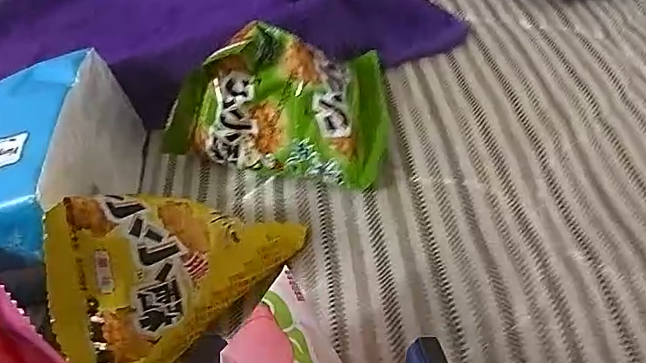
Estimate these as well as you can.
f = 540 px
> If only the left half of the picture were kept, would the yellow packet at x=141, y=273 be cropped out?
no
> Suppose a toss meant for the yellow packet at x=141, y=273 hit the green packet at x=266, y=104 instead. Did it go wide to the right or left of the target, as seen by the camera?
right
